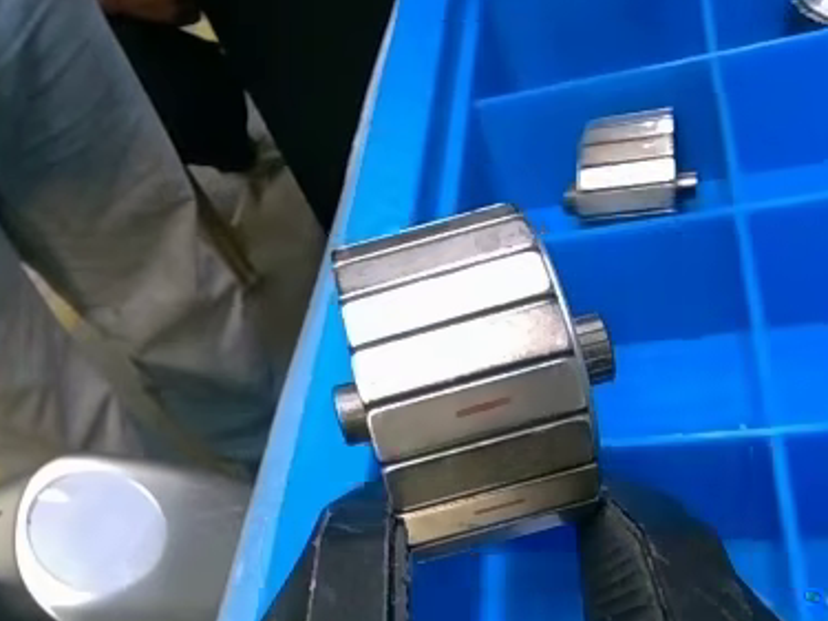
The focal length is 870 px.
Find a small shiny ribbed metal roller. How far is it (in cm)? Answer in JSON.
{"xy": [475, 365], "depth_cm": 9.2}
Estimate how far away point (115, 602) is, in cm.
34.9
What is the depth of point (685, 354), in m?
0.172
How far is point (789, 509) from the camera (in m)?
0.128
